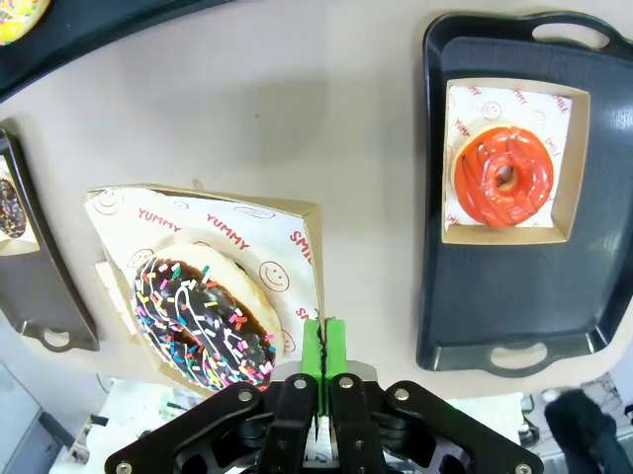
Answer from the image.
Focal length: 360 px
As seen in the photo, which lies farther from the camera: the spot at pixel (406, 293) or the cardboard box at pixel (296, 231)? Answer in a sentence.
It would be the spot at pixel (406, 293).
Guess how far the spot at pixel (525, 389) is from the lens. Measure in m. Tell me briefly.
0.462m.
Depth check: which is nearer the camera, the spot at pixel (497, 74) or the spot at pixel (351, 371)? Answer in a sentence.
The spot at pixel (351, 371) is nearer.
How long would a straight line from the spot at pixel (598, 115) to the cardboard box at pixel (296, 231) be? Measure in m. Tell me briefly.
Around 0.325m.
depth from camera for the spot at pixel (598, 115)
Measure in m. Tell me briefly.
0.253m, roughly.
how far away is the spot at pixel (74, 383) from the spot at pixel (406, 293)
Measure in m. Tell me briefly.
Somewhere around 2.990m.
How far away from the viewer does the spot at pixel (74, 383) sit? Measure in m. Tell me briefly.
About 2.277m from the camera.
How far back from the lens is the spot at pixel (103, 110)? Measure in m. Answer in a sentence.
It's 0.315m away.
